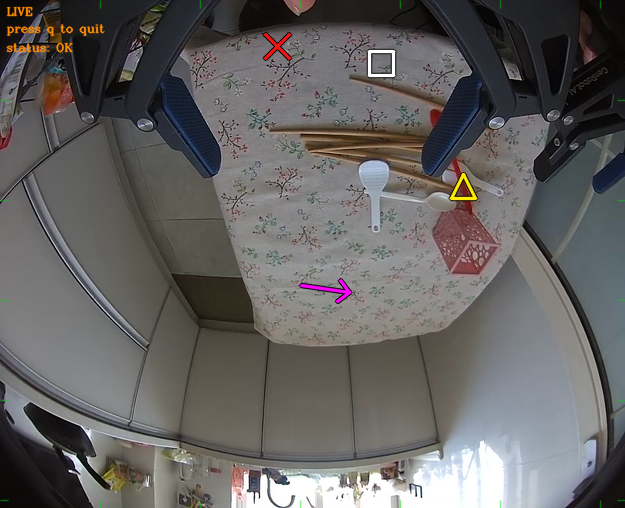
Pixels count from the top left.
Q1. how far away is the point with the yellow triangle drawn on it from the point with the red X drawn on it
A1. roughly 34.2 centimeters

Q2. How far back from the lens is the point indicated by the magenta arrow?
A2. roughly 54.5 centimeters

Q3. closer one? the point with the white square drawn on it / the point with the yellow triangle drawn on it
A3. the point with the white square drawn on it

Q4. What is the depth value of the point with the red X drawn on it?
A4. roughly 21.8 centimeters

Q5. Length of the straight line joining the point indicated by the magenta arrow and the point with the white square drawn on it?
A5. roughly 46.3 centimeters

